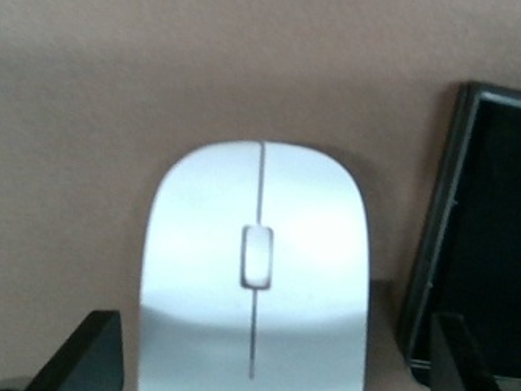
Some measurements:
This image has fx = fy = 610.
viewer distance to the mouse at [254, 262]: 0.147 metres
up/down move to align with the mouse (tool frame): up 0.031 metres
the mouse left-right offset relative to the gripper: left 0.004 metres
